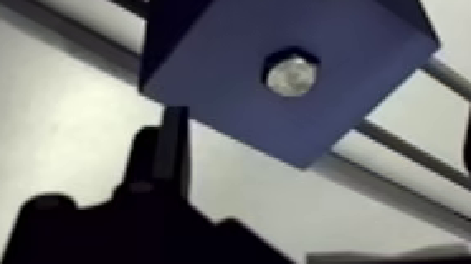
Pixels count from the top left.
What's the depth of the bolt at [291, 65] in this frame, in centimetres? -> 20.6
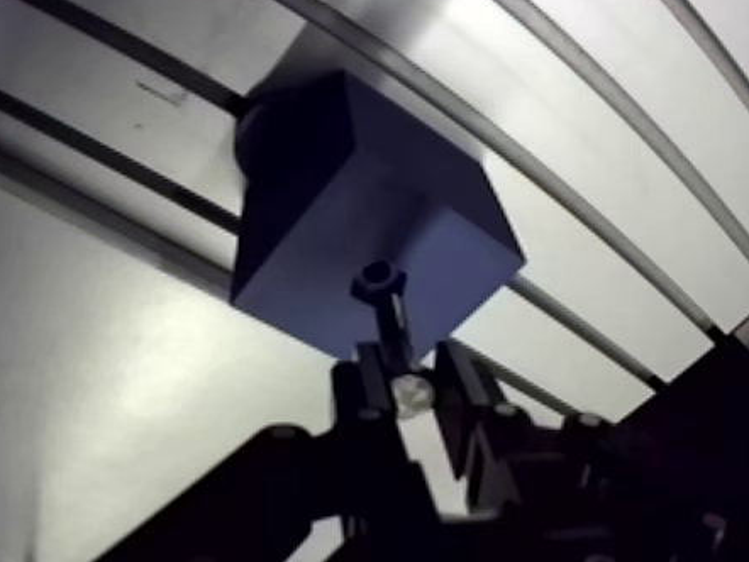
What's the depth of the blue-grey block in this frame, in centimetres? -> 19.6
